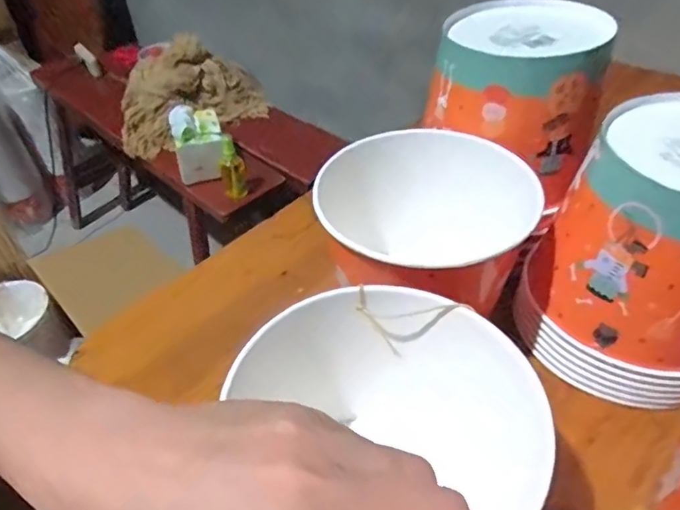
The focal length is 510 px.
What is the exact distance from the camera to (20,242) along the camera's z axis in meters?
1.58

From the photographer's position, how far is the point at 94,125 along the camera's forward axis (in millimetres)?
1489

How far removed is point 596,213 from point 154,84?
94.4 centimetres

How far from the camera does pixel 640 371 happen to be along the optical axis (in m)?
0.37

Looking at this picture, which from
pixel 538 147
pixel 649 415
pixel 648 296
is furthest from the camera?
pixel 538 147

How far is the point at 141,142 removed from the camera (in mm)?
1057

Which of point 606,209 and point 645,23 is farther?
point 645,23

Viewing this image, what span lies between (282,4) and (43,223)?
104.4cm

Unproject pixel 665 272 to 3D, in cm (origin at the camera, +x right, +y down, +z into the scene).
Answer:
(19.9, 1.1, 33.1)

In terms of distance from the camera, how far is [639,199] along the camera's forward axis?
0.33 metres

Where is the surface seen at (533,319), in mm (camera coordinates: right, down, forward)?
(155, 53, 424)

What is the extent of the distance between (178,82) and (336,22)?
401 mm

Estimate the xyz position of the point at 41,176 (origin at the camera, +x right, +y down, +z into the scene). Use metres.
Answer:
(-0.899, -0.235, 1.475)

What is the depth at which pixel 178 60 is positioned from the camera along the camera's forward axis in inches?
41.11

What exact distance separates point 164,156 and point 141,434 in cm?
99.4

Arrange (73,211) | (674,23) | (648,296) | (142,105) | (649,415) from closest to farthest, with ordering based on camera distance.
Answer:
(648,296) → (649,415) → (674,23) → (142,105) → (73,211)

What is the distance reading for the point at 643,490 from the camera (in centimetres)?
35.4

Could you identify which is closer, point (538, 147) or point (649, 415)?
point (649, 415)

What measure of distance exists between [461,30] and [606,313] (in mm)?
261

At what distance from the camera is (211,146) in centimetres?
95.4

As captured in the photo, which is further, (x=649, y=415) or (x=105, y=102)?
(x=105, y=102)

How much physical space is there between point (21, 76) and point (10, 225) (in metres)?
0.45

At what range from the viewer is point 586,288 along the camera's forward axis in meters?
0.37
